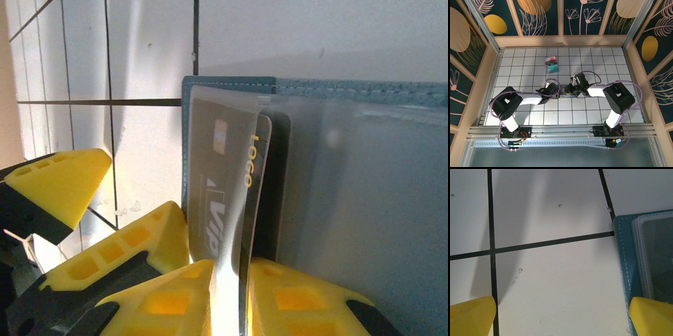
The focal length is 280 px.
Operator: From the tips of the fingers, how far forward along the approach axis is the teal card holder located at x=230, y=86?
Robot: 4.4 centimeters.
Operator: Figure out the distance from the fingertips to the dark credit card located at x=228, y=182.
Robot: 3.0 centimeters.
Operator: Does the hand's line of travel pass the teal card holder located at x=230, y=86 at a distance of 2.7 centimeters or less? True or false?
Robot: False.
